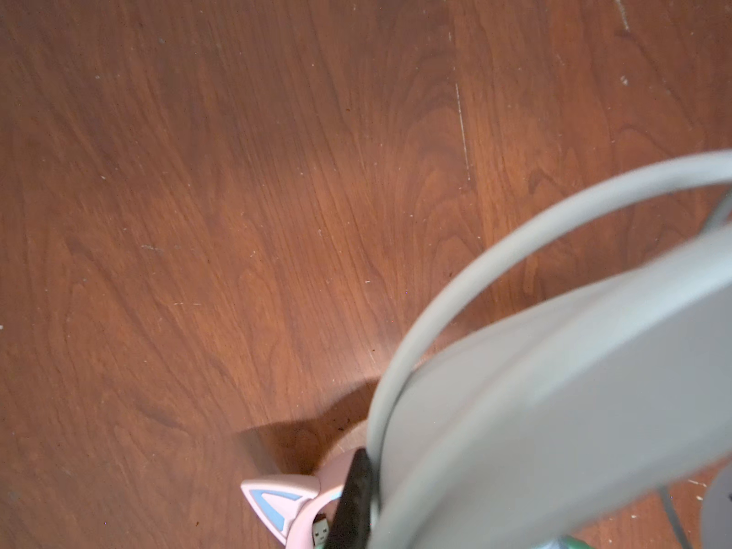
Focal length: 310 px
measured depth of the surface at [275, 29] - 18.1 centimetres.
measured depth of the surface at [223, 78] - 18.5 centimetres.
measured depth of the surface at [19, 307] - 20.6 centimetres.
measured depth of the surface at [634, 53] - 18.4 centimetres.
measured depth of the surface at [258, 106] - 18.7 centimetres.
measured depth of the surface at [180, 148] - 19.1 centimetres.
